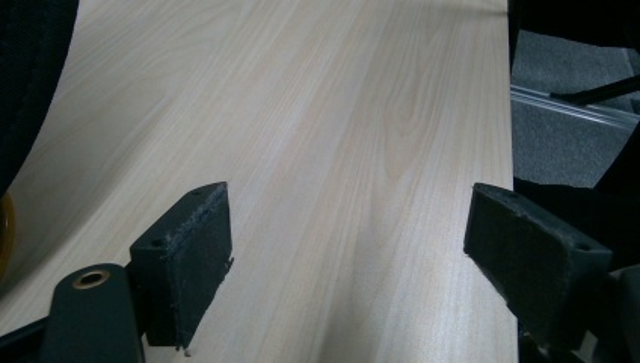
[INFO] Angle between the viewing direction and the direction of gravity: 35 deg
